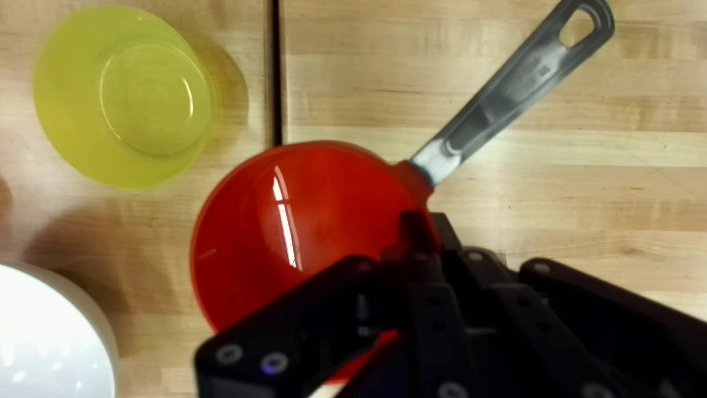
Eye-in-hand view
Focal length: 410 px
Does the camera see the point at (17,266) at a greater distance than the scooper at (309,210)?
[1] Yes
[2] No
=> 1
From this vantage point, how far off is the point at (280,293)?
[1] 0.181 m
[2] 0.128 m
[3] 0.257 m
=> 1
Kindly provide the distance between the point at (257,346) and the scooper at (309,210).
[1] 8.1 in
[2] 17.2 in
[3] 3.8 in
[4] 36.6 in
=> 3
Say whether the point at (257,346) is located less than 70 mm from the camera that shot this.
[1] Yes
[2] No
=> 2
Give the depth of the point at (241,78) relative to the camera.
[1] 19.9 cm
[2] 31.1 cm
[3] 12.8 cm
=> 2
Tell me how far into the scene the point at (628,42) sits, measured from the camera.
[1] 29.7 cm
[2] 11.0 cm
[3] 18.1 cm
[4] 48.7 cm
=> 1
